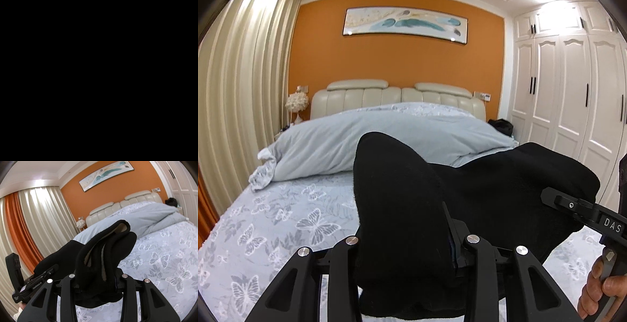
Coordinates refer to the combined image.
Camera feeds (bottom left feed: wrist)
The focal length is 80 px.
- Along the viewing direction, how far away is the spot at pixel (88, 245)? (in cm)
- 8.1 cm
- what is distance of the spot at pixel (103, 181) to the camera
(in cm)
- 143.9 cm
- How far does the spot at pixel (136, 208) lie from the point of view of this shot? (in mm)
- 1012 mm
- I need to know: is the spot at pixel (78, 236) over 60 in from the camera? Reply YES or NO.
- NO
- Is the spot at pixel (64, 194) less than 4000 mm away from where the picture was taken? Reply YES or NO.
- YES
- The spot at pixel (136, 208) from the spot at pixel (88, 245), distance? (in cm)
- 123.5 cm
